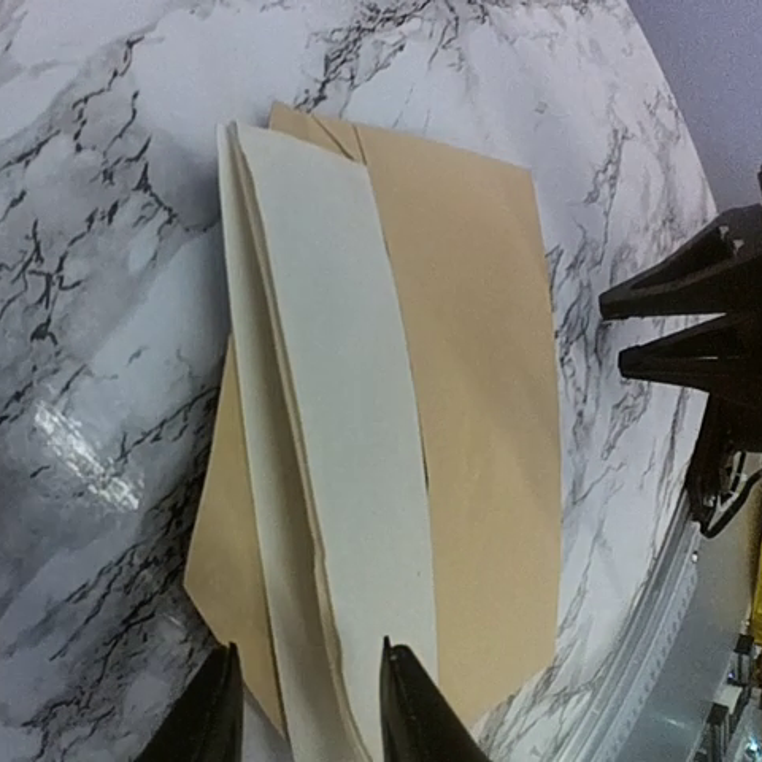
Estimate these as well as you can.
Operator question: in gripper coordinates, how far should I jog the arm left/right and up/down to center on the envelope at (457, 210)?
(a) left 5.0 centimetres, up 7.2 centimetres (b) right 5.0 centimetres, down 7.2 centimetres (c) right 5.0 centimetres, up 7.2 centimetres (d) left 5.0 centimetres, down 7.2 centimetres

(c) right 5.0 centimetres, up 7.2 centimetres

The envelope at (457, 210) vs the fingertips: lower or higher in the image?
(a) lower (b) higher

(b) higher

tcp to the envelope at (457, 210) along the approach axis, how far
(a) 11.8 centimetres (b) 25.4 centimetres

(a) 11.8 centimetres

